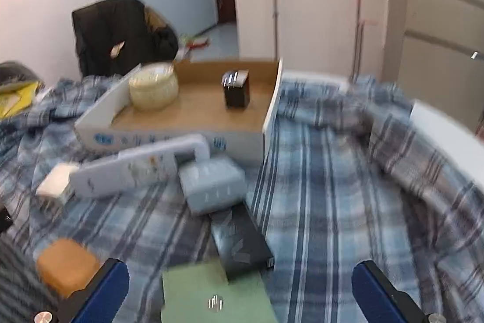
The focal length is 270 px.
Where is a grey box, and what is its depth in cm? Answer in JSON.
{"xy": [213, 185], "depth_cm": 20.1}
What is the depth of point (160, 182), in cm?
26.3
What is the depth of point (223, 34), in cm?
345.1
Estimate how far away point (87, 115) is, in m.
0.310
